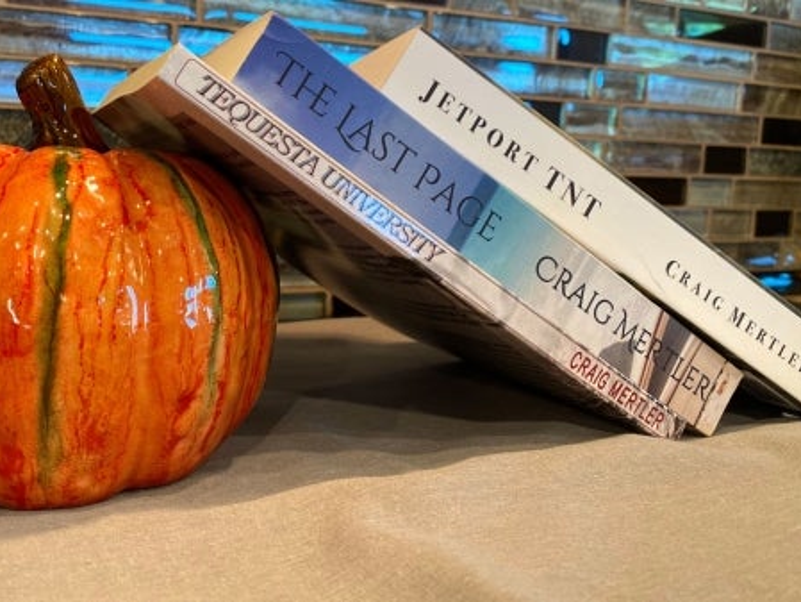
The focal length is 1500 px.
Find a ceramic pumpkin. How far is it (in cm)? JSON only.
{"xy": [38, 315], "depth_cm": 49.6}
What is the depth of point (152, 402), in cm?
51.9
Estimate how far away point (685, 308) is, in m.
0.58
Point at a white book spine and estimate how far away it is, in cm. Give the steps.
Position in the image: (377, 224)
Endpoints: (152, 84), (682, 427)
Apparent span = √((682 − 152)² + (427 − 84)²) = 631 px
Actual span ≈ 22.3 cm
Depth = focal length × actual span / apparent span = 1500 × 22.3 / 631 = 53.0 cm
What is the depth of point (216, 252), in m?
0.54
